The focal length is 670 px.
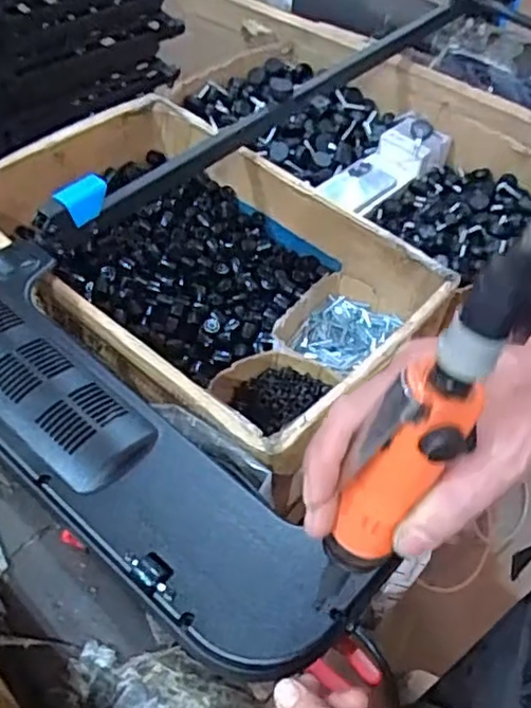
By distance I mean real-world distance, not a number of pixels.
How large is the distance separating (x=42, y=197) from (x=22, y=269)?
306mm

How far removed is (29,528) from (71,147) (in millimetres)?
585

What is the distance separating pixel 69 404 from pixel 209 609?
0.682 feet

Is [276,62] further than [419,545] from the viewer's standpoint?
Yes

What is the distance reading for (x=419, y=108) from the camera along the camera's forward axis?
3.704ft

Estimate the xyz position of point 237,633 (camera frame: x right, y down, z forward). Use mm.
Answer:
(-20, 198, 465)

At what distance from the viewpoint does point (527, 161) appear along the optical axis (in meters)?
1.029

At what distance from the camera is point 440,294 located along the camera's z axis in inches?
30.12

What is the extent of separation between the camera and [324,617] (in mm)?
478

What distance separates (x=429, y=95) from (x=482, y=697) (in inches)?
36.16

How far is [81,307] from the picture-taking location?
0.711 m

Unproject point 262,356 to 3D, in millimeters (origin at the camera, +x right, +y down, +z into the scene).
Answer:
(-3, 4, 816)

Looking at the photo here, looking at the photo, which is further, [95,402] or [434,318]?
[434,318]

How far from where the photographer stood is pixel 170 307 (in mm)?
917

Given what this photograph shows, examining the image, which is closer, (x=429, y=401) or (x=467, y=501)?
(x=429, y=401)

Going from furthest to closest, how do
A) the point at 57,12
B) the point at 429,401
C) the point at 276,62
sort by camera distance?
the point at 57,12, the point at 276,62, the point at 429,401

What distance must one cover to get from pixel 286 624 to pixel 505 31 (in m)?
1.083

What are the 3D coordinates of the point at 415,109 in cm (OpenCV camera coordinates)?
(24.5, -39.7, 113.1)

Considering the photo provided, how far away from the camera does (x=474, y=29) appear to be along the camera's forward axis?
1177mm

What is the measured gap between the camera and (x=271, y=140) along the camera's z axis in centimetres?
112.4

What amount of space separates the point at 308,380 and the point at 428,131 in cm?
52.5

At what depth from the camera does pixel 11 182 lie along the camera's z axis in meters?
0.881

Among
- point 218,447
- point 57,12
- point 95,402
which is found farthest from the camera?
point 57,12
